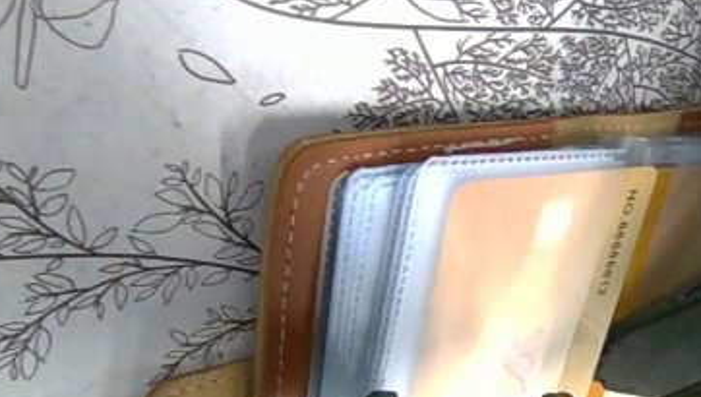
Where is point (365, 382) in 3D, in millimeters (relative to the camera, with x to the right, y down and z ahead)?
(3, 33, 148)

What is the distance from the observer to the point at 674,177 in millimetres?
173

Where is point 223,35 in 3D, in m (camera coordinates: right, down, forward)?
(-0.016, -0.022, 0.120)

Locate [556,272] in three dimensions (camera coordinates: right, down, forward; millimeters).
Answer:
(42, 15, 164)

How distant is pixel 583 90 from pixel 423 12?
0.145ft

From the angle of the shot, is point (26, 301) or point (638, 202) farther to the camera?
point (638, 202)

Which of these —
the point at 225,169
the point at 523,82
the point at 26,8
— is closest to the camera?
the point at 26,8

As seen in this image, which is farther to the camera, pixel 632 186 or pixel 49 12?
pixel 632 186

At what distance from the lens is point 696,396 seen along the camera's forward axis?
0.497 ft

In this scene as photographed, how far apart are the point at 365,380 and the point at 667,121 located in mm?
88

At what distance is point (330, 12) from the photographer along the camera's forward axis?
127 millimetres

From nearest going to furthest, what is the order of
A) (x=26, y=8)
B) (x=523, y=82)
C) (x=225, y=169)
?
(x=26, y=8) → (x=225, y=169) → (x=523, y=82)

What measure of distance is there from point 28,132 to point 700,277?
0.501 ft

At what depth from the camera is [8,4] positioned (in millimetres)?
106

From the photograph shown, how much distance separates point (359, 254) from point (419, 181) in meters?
0.015

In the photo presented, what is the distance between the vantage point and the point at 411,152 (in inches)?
5.42

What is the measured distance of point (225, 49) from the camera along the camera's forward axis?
12.1cm

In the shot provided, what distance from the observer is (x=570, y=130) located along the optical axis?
15.7 centimetres

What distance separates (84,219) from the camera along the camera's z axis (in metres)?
0.120

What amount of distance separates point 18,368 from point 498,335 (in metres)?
0.085

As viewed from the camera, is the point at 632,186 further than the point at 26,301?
Yes

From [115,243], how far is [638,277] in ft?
0.374

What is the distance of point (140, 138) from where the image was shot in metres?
0.120
